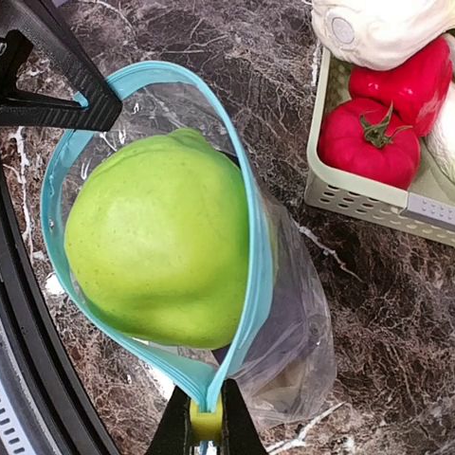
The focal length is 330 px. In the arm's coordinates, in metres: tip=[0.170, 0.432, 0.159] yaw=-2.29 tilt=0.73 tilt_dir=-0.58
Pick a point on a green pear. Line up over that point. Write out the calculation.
Green pear: pixel (155, 231)
Going straight down, the gripper lands at: (206, 393)
Error right in the image: about -0.007 m
Error up in the image: about 0.044 m
Image right, in the arm's axes = (cos(yaw), sin(yaw)) = (cos(-2.29), sin(-2.29)) = (-0.659, -0.752)
Image up, in the arm's axes = (-sin(yaw), cos(yaw)) = (0.752, -0.659)
Move = error right * image right + error up * image up = -0.007 * (-0.659, -0.752) + 0.044 * (0.752, -0.659) = (0.038, -0.024) m
Target = tip + move = (0.170, 0.432) + (0.038, -0.024) = (0.208, 0.408) m
Length of the move = sqrt(0.038^2 + (-0.024)^2) = 0.045 m
Lined up already (within 0.02 m)? 0.045 >= 0.02, so no
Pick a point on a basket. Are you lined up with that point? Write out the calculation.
Basket: pixel (432, 212)
Going straight down, the gripper lands at: (206, 393)
Error right in the image: about 0.123 m
Error up in the image: about 0.075 m
Image right, in the arm's axes = (cos(yaw), sin(yaw)) = (cos(-2.29), sin(-2.29)) = (-0.659, -0.752)
Image up, in the arm's axes = (-sin(yaw), cos(yaw)) = (0.752, -0.659)
Move = error right * image right + error up * image up = 0.123 * (-0.659, -0.752) + 0.075 * (0.752, -0.659) = (-0.025, -0.142) m
Target = tip + move = (0.170, 0.432) + (-0.025, -0.142) = (0.145, 0.290) m
Length of the move = sqrt((-0.025)^2 + (-0.142)^2) = 0.144 m
Lined up (within 0.02 m)? 0.144 >= 0.02, so no
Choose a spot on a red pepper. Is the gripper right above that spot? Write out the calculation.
Red pepper: pixel (415, 85)
Going straight down, the gripper lands at: (206, 393)
Error right in the image: about 0.139 m
Error up in the image: about 0.167 m
Image right, in the arm's axes = (cos(yaw), sin(yaw)) = (cos(-2.29), sin(-2.29)) = (-0.659, -0.752)
Image up, in the arm's axes = (-sin(yaw), cos(yaw)) = (0.752, -0.659)
Move = error right * image right + error up * image up = 0.139 * (-0.659, -0.752) + 0.167 * (0.752, -0.659) = (0.034, -0.215) m
Target = tip + move = (0.170, 0.432) + (0.034, -0.215) = (0.204, 0.217) m
Length of the move = sqrt(0.034^2 + (-0.215)^2) = 0.218 m
Lined up (within 0.02 m)? 0.218 >= 0.02, so no
